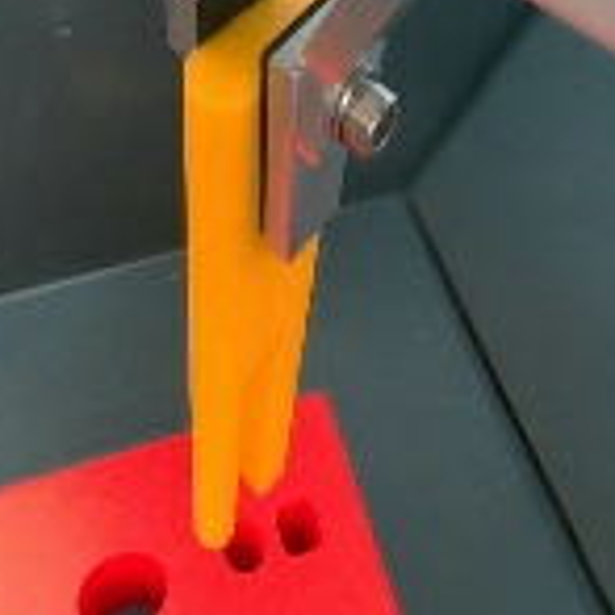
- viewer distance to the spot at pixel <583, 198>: 386 millimeters
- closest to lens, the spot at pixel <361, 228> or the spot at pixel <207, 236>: the spot at pixel <207, 236>
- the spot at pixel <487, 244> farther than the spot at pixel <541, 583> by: 69 millimeters
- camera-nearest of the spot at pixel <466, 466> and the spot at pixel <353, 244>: the spot at pixel <466, 466>
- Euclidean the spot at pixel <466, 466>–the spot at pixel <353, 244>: 131 millimeters
